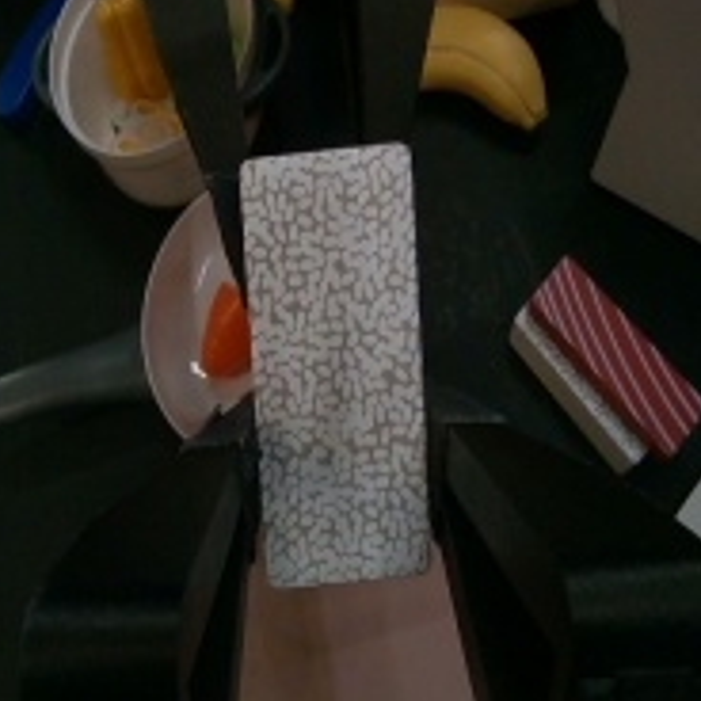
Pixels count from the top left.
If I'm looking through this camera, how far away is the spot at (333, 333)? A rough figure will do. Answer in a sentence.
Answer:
The estimated depth of the spot at (333, 333) from the camera is 12 cm.
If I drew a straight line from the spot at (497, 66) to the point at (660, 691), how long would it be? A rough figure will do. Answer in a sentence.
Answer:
Between the spot at (497, 66) and the point at (660, 691), the distance is 25 cm.
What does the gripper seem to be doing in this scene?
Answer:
Holding a patterned rectangular block
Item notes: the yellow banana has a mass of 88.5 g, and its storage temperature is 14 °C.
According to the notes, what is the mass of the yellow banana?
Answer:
88.5 g
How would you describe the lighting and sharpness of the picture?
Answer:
The picture is dimly lit and somewhat blurry.
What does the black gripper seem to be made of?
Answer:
Plastic or metal
